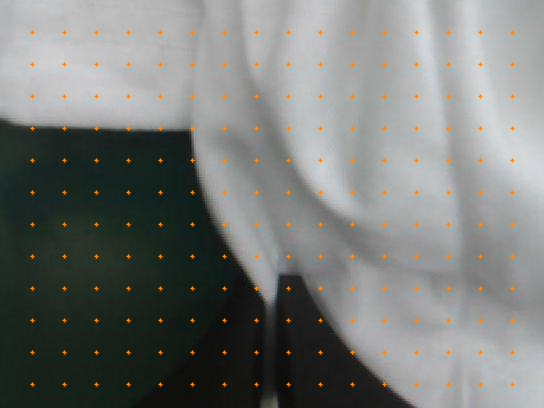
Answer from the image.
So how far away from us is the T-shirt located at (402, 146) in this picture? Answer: ~10.2 cm
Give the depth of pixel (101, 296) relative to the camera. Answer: ~10.9 cm
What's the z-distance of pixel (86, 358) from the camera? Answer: ~11.6 cm
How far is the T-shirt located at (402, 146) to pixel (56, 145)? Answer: ~7.0 cm
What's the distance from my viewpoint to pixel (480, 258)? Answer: ~11.1 cm
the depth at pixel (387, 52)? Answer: ~9.7 cm
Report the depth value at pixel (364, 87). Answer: ~10.1 cm
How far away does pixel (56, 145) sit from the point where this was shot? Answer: ~9.6 cm
